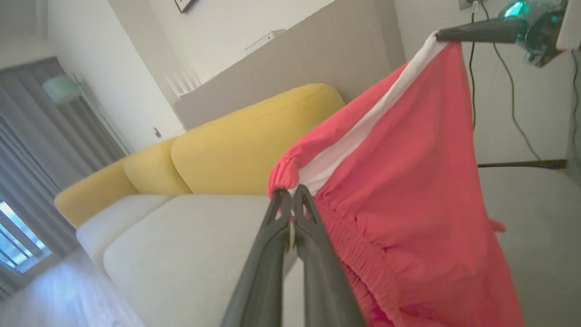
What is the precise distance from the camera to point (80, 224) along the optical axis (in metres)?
2.00

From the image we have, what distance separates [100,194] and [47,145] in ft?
3.84

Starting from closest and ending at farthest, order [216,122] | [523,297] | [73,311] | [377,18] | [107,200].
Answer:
[523,297]
[377,18]
[216,122]
[73,311]
[107,200]

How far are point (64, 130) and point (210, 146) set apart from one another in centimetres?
280.5

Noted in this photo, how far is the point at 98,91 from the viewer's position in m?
2.33

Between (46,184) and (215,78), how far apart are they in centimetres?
273.7

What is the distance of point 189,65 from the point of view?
170.7 cm

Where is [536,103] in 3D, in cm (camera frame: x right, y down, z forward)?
(86.7, -24.6, 73.3)

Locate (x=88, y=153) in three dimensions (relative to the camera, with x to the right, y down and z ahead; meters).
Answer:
(-2.569, -0.257, 2.717)

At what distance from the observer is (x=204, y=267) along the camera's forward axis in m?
0.63

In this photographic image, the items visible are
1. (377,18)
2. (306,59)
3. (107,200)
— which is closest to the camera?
(377,18)

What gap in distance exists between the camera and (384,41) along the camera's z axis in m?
0.74

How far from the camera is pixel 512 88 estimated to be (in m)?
0.75

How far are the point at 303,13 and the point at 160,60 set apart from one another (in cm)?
117.2

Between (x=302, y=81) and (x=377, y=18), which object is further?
(x=302, y=81)

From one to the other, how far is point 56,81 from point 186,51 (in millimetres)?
1712

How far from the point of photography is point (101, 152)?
9.283 feet

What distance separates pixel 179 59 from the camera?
1717 millimetres

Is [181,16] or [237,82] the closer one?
[237,82]

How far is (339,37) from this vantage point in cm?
79.7

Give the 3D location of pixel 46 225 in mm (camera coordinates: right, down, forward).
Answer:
(-2802, 594, 2394)

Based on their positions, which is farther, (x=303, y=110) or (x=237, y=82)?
(x=237, y=82)

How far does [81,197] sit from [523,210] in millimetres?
2893
